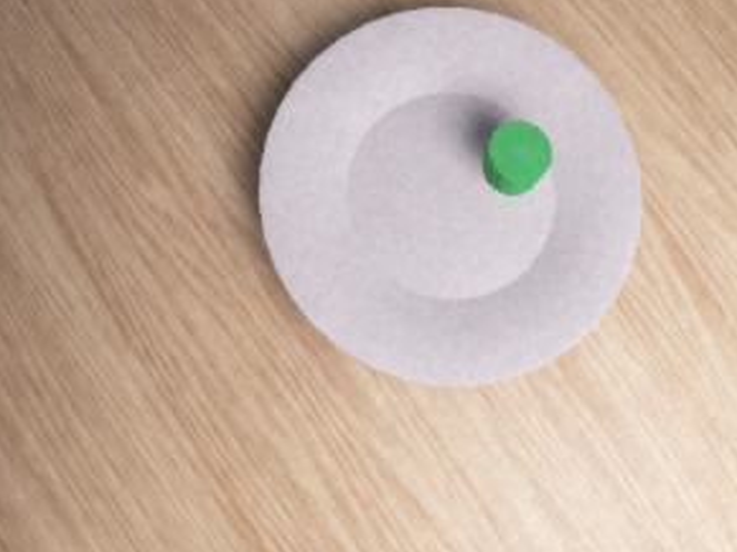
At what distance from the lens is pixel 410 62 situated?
290 mm

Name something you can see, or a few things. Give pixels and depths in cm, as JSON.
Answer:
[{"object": "plate", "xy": [425, 207], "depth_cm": 29.1}, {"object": "cap", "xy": [517, 158], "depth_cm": 26.5}]

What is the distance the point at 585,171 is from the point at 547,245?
0.037 m

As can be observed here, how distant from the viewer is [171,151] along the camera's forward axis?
0.302 metres

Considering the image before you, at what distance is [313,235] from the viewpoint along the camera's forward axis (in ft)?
0.930

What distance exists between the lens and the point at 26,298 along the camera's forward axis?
11.74 inches

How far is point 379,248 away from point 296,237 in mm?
37

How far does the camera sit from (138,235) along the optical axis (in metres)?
0.299

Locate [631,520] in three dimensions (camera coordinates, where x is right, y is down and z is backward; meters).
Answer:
(0.124, 0.111, -0.278)

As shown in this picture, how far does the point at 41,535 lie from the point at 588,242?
295 mm

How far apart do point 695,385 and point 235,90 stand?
257 mm

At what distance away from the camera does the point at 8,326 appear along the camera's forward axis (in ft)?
0.975

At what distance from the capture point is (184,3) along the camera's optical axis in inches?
12.17

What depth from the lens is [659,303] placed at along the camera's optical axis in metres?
0.287

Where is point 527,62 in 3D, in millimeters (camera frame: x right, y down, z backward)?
(73, -95, -285)
